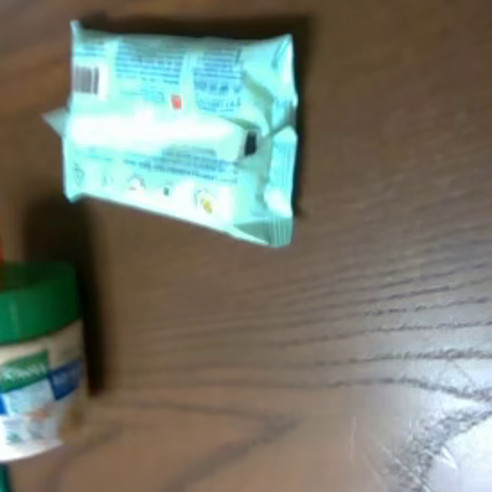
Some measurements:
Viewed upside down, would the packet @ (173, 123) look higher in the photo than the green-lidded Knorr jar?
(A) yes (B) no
(B) no
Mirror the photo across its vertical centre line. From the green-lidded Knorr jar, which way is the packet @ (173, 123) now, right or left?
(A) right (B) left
(B) left
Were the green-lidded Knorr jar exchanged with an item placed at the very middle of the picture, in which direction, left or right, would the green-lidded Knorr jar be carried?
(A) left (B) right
(B) right
